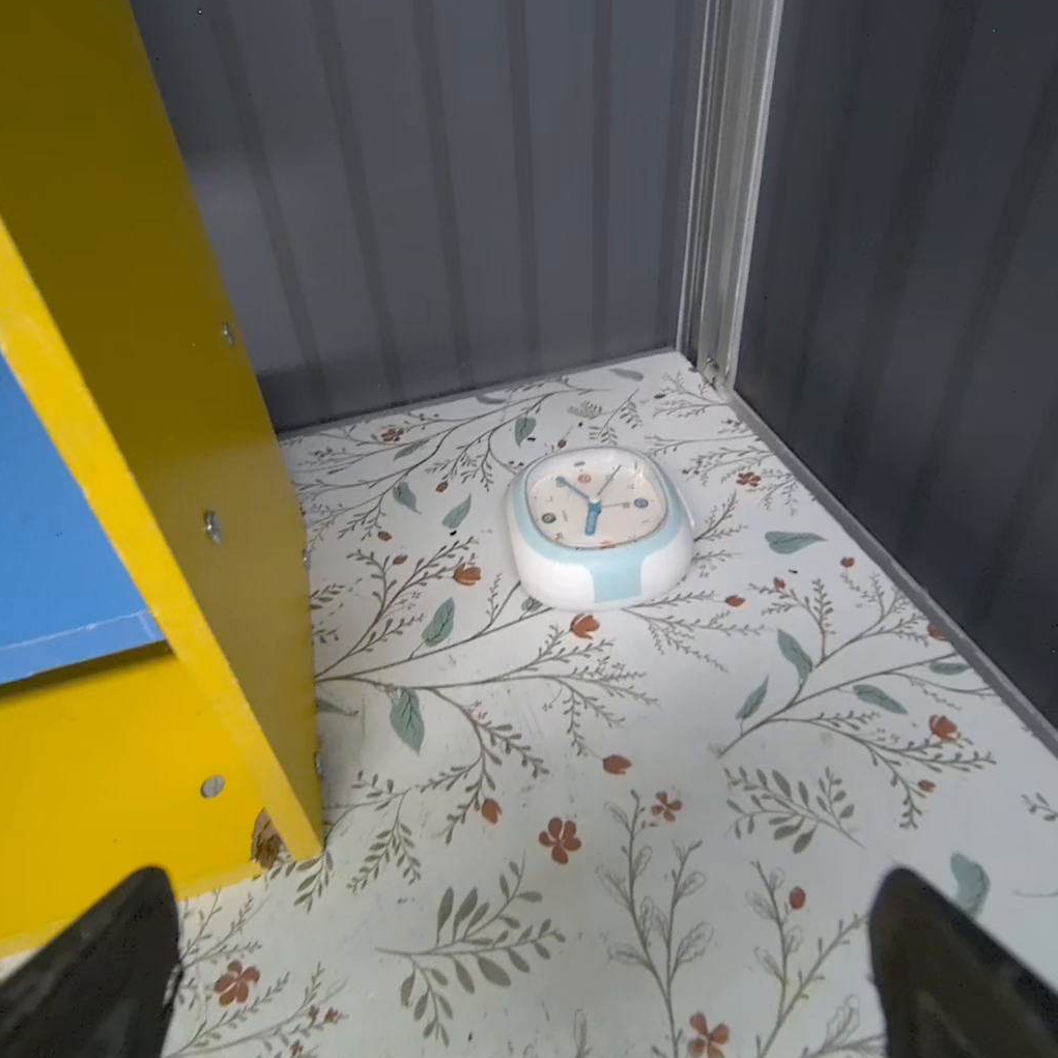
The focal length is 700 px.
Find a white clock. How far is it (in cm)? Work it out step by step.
Pixel: (598, 525)
Endpoints: (512, 543), (684, 509)
Size in the image = sqrt((684 - 512)^2 + (543 - 509)^2) = 175 px
Actual size ≈ 9.1 cm
Depth = focal length * actual size / size in the image = 700 * 9.1 / 175 = 36.4 cm
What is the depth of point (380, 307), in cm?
50.5
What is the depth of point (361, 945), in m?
0.26
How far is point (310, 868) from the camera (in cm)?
28.0
